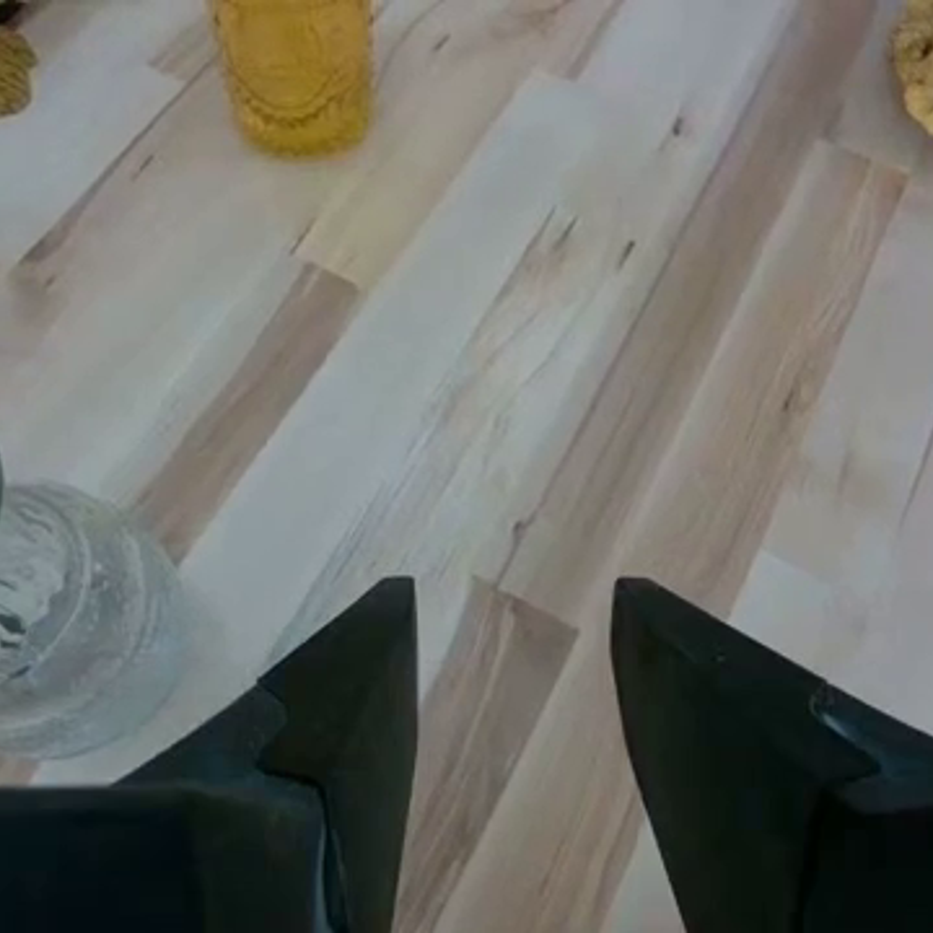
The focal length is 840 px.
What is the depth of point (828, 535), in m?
0.306
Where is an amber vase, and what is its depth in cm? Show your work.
Position in the image: (294, 42)
Edges: (229, 77), (369, 77)
Size in pixels = 369 - 229 = 140 px
Actual size ≈ 5.7 cm
Depth = focal length * actual size / size in pixels = 840 * 5.7 / 140 = 34.2 cm
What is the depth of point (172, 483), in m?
0.305
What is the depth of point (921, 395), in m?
0.332
